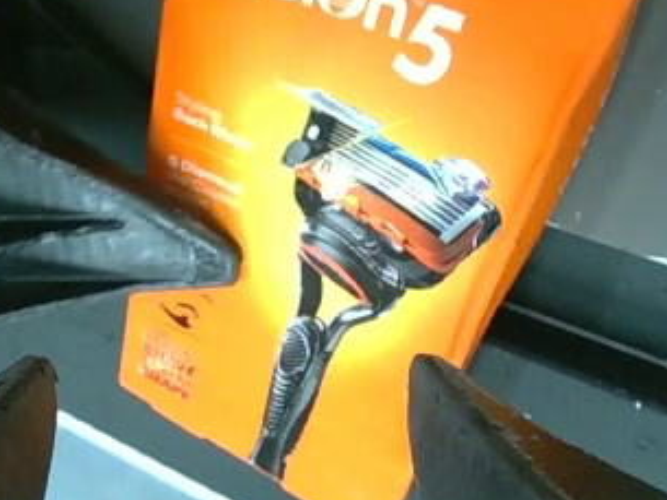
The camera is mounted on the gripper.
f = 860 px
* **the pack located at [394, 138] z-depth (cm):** 19.3
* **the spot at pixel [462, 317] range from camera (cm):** 20.8
